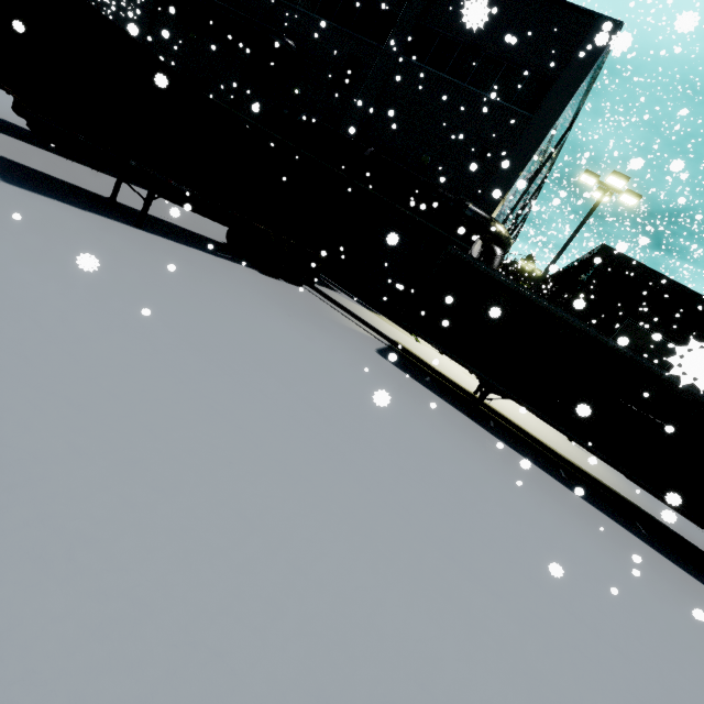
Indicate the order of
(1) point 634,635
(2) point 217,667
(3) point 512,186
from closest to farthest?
(2) point 217,667
(1) point 634,635
(3) point 512,186

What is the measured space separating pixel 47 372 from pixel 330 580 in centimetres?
331

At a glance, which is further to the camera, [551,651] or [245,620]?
[551,651]

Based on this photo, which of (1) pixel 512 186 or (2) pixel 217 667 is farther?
(1) pixel 512 186

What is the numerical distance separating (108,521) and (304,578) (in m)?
1.58

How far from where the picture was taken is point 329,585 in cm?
305

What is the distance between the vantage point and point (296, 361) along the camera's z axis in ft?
23.2

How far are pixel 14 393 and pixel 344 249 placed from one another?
13.4 metres

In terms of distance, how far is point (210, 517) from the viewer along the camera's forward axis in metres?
2.99

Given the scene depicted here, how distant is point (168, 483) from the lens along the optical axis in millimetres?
3051

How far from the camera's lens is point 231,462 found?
3668 millimetres

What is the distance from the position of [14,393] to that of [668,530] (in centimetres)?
1634

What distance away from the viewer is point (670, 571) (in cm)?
859

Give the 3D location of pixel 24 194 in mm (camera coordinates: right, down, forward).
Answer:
(-6424, -3099, 6910)

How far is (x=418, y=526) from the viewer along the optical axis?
4.51 m

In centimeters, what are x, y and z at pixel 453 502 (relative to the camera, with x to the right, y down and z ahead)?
(161, 238, 557)

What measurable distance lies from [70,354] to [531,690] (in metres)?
5.63

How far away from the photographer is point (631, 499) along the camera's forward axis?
1217cm

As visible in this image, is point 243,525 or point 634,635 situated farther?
point 634,635

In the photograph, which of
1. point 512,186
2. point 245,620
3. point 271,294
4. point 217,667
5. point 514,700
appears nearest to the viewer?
point 217,667

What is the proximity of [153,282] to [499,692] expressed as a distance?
7501 mm

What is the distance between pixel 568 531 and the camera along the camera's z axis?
7156 millimetres

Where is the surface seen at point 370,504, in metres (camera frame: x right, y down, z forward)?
(0.23, 1.90, 4.38)
